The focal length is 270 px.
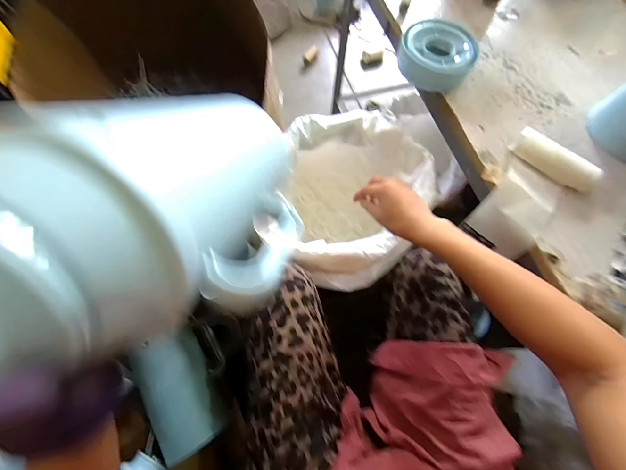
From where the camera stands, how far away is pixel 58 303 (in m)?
0.117

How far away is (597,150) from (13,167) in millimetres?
766

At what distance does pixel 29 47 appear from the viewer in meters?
0.706

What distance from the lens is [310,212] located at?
0.630 m

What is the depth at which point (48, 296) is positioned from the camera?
0.114 meters

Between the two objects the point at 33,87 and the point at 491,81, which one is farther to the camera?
the point at 33,87

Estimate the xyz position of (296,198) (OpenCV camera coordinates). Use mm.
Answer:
(-39, -84, 635)

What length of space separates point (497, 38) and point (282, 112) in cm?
54.4

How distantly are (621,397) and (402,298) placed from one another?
269mm

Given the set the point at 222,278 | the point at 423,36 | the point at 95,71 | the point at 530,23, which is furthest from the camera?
the point at 95,71

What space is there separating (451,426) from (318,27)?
5.852 feet

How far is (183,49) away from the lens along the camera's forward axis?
0.992 m

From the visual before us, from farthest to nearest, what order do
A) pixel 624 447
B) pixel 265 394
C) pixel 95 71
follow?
pixel 95 71, pixel 265 394, pixel 624 447

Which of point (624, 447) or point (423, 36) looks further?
point (423, 36)

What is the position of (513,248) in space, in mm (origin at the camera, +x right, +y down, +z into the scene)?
(340, 23, 463)

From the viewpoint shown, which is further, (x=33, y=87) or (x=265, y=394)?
(x=33, y=87)

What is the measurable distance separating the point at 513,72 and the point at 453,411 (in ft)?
2.226

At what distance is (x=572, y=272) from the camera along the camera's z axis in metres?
0.425

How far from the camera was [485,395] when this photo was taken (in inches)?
16.74

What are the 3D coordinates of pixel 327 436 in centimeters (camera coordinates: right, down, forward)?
(2.3, 30.8, 41.8)

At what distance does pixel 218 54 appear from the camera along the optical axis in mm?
1034

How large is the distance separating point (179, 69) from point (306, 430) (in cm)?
119.3

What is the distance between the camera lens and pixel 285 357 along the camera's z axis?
0.409 metres
